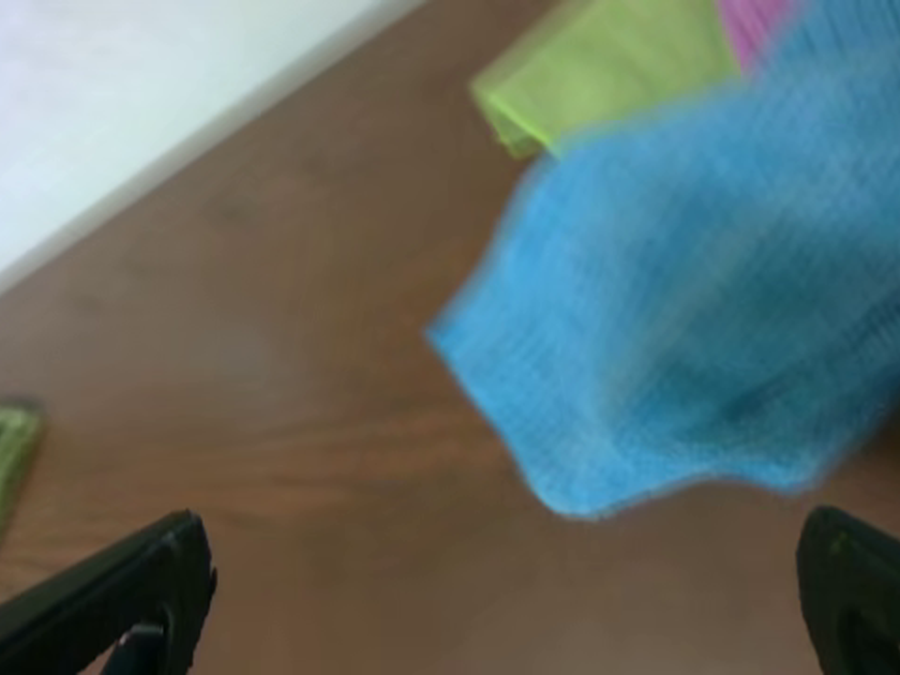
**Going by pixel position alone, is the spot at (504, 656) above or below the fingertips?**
Below.

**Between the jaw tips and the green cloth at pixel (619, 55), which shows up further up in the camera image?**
The green cloth at pixel (619, 55).

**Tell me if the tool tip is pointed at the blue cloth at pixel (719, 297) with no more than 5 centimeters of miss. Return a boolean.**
False

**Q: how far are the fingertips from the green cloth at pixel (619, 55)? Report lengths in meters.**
0.259 meters.

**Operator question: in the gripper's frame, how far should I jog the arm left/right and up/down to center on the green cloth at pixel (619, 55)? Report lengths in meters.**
Right 0.057 meters and up 0.073 meters.

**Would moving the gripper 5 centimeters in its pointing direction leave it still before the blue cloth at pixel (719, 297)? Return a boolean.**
True

